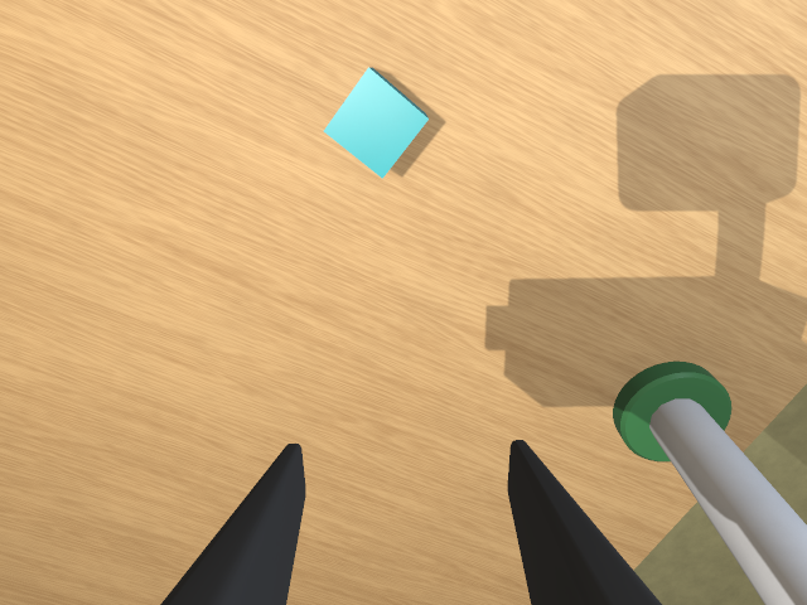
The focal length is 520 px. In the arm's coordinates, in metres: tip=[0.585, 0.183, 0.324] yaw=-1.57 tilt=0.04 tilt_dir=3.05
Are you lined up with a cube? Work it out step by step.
Cube: pixel (376, 122)
Going straight down, the gripper lands at: (403, 191)
Offset right in the image ≈ -0.016 m
Offset up in the image ≈ 0.051 m
Image right, in the arm's axes = (cos(yaw), sin(yaw)) = (cos(-1.57), sin(-1.57)) = (0.001, -1.000)
Image up, in the arm's axes = (-sin(yaw), cos(yaw)) = (1.000, 0.001)
Move = offset right × image right + offset up × image up = -0.016 × (0.001, -1.000) + 0.051 × (1.000, 0.001) = (0.051, 0.016) m
Target = tip + move = (0.585, 0.183) + (0.051, 0.016) = (0.636, 0.199) m
Distance to move = √(0.051² + 0.016²) = 0.053 m
Lined up (within 0.02 m)? 0.053 ≥ 0.02, so no
